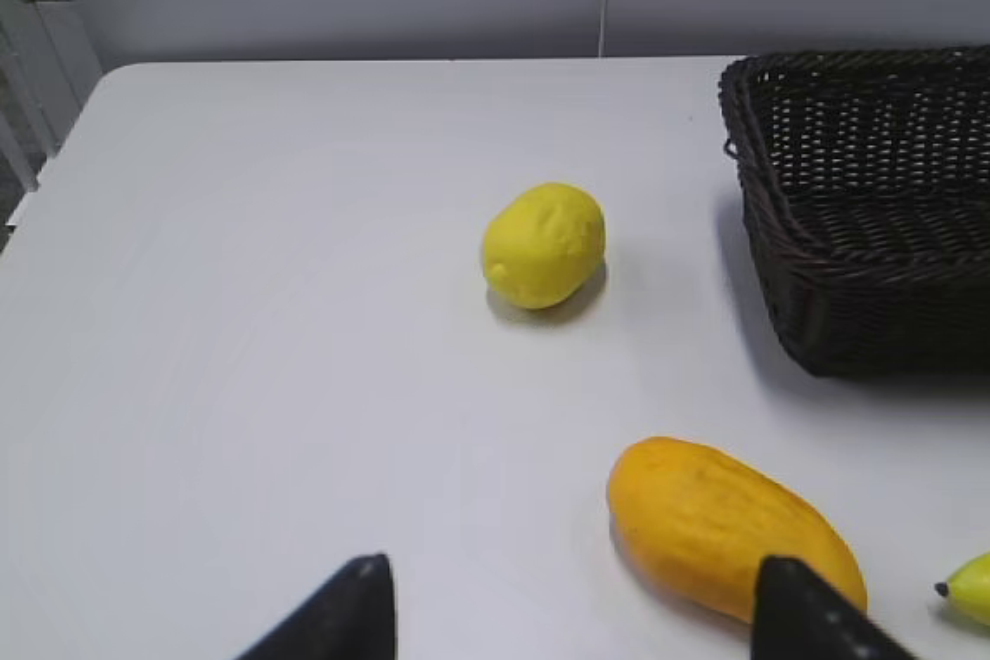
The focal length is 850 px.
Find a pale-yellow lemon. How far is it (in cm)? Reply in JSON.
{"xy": [542, 243], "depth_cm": 44.0}
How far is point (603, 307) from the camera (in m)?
0.48
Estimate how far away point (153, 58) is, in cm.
66.7
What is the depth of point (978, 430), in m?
0.43
